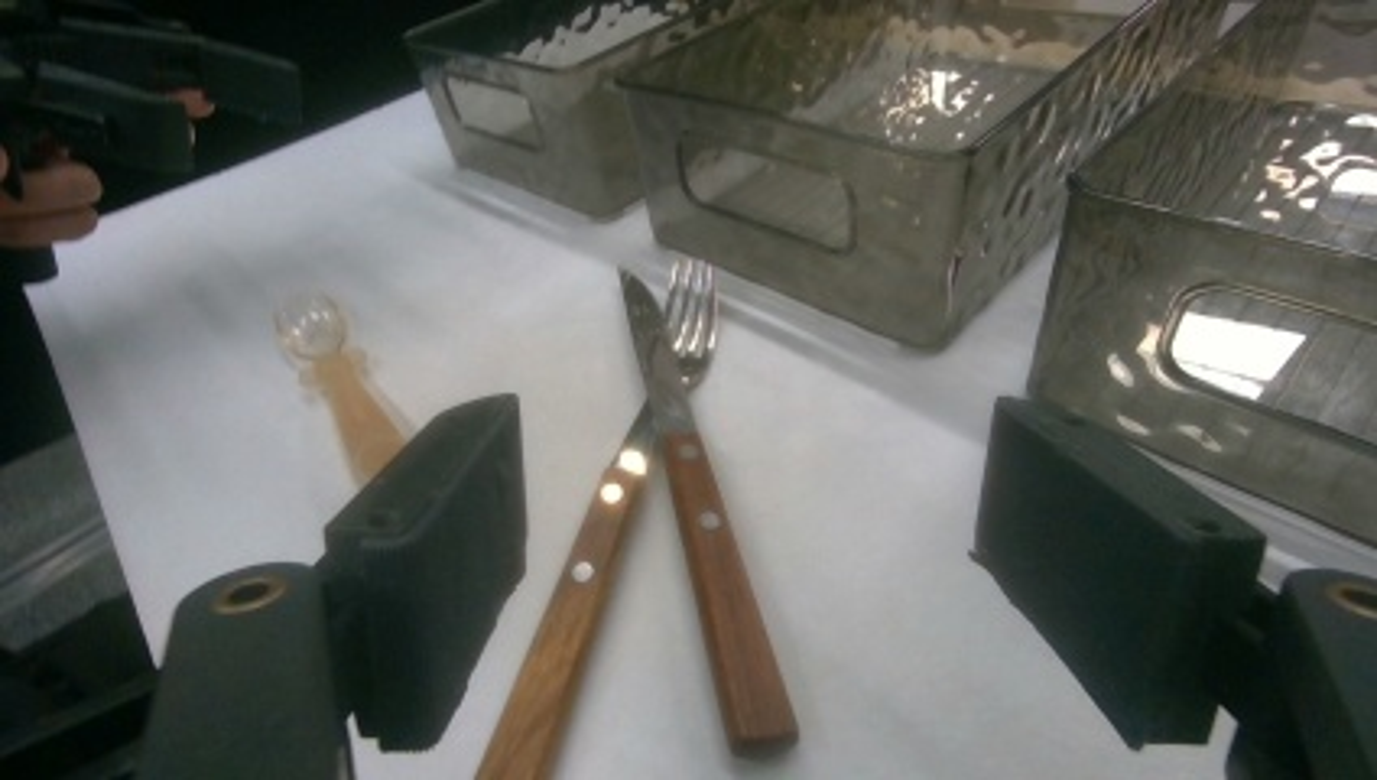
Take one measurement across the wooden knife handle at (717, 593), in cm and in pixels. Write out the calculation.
Actual span ~ 1.4 cm
Endpoints: (696, 599), (750, 585)
Span in pixels = sqrt((750 - 696)**2 + (599 - 585)**2) = 56 px
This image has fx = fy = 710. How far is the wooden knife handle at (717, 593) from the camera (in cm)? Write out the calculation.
Distance = focal length * actual span / span in pixels = 710 * 1.4 / 56 = 17.7 cm
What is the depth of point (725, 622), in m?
0.176
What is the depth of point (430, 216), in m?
0.390
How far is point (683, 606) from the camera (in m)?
0.194
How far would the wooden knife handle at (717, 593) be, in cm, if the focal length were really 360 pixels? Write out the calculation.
Distance = focal length * actual span / span in pixels = 360 * 1.4 / 56 = 9.0 cm
